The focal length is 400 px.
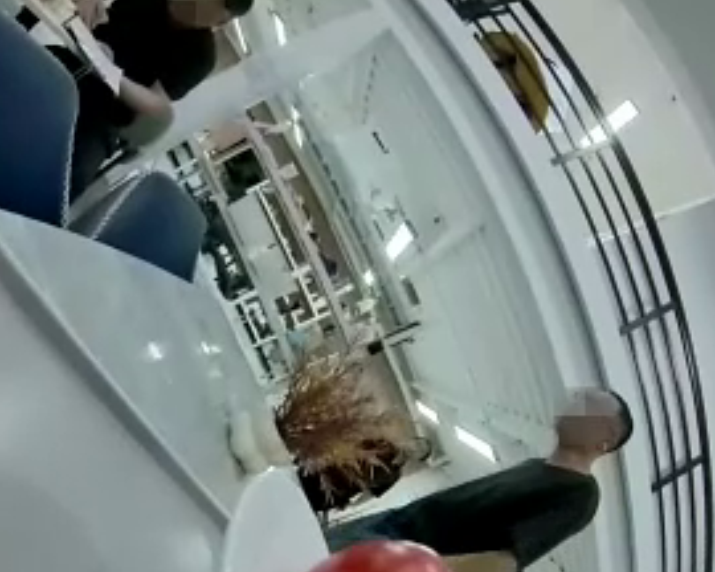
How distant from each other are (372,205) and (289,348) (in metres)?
1.066

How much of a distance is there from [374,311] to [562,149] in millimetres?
1855

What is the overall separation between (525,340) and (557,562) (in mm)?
2335

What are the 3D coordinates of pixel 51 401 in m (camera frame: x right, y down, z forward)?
(-0.188, 0.064, 0.193)

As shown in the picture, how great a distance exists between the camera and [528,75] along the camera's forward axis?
3171 mm

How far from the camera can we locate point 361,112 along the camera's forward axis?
452.6cm

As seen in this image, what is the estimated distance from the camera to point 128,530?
0.664 feet

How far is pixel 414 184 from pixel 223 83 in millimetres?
2164

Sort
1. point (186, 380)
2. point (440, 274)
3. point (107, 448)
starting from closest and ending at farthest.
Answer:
1. point (107, 448)
2. point (186, 380)
3. point (440, 274)

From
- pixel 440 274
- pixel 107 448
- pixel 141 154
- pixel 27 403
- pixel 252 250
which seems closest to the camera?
pixel 27 403

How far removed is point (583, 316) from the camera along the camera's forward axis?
2.644 metres

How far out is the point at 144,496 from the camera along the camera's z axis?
0.242m

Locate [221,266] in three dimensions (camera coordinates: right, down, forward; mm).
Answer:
(-1565, -279, 4605)

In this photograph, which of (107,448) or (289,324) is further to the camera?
(289,324)

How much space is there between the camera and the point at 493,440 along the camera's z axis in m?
4.338

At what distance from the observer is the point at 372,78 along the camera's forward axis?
13.061ft

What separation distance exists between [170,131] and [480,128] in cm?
199.4

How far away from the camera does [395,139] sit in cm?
412.4

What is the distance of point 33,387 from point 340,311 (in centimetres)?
241.9

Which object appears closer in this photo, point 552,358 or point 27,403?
point 27,403

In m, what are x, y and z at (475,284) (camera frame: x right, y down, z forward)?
(1.063, -0.030, 3.828)

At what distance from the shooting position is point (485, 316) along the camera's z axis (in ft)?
12.573

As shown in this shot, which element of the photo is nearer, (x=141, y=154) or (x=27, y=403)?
(x=27, y=403)
